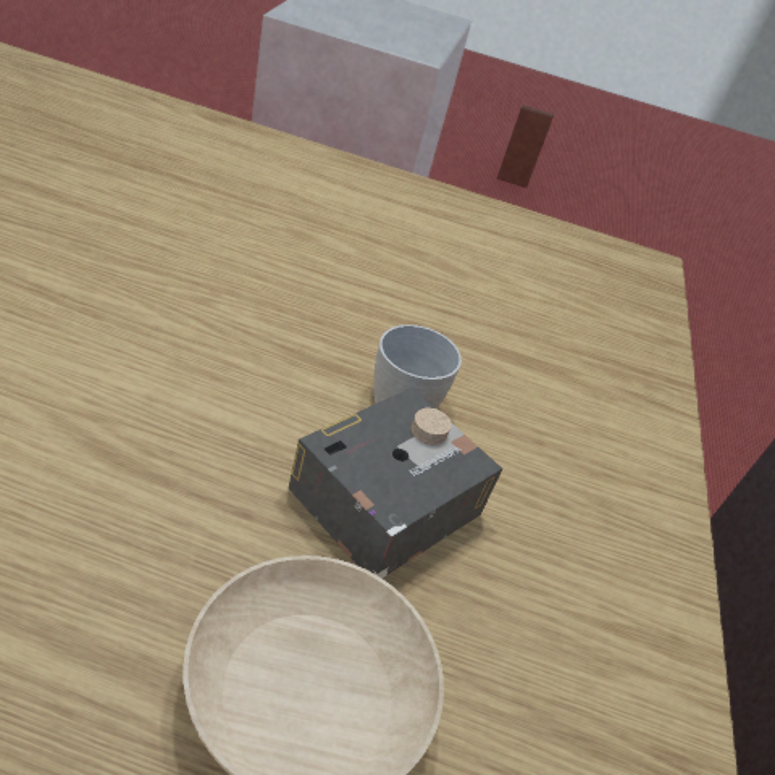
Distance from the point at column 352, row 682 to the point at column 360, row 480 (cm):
13 centimeters
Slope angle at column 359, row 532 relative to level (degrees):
90 deg
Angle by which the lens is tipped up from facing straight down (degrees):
50 deg
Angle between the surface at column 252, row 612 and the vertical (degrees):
48 deg
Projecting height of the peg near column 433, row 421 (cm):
1 centimeter
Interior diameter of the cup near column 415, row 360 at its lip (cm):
7 centimeters
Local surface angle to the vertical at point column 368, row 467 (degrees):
90 deg
